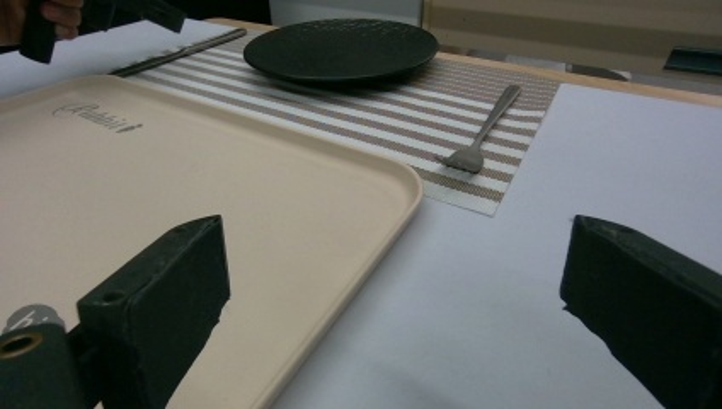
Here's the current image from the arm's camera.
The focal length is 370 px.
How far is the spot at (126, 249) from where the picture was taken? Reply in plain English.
The depth is 19.8cm.
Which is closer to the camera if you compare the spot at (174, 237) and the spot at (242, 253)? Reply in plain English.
The nearer one is the spot at (174, 237).
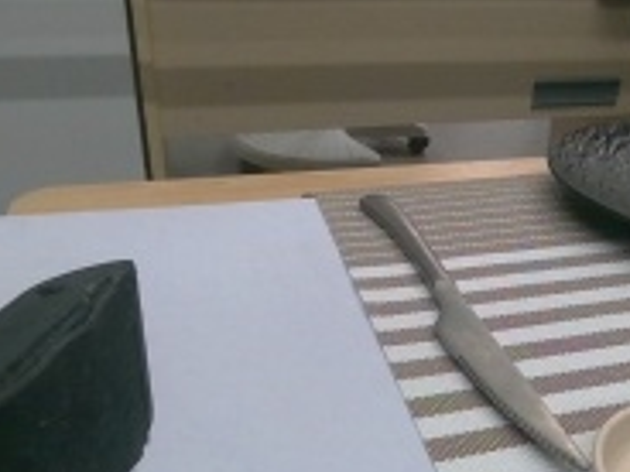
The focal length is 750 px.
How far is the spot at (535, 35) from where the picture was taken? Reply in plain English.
The depth is 150.5cm.
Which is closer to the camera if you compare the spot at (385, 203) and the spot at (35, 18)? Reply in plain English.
The nearer one is the spot at (385, 203).
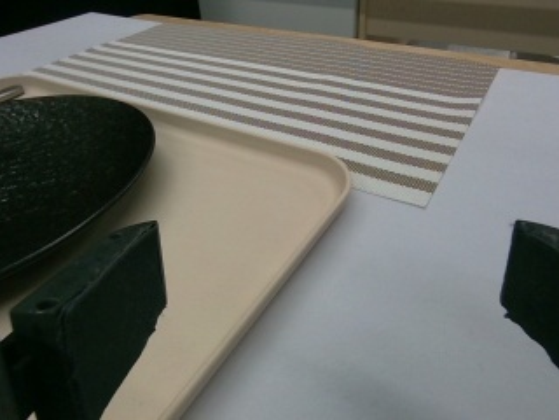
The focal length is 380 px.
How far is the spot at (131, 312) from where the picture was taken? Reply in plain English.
The depth is 7.9cm.
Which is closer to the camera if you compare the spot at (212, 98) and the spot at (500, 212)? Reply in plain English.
The nearer one is the spot at (500, 212).
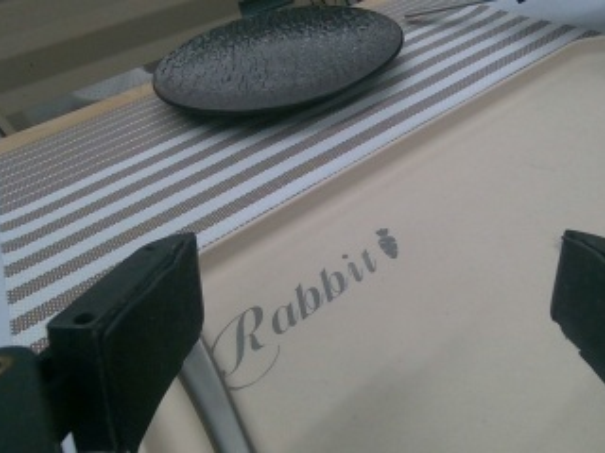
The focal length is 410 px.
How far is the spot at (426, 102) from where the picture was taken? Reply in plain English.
The depth is 28.3cm.
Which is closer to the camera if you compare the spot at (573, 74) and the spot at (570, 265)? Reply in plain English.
The nearer one is the spot at (570, 265).
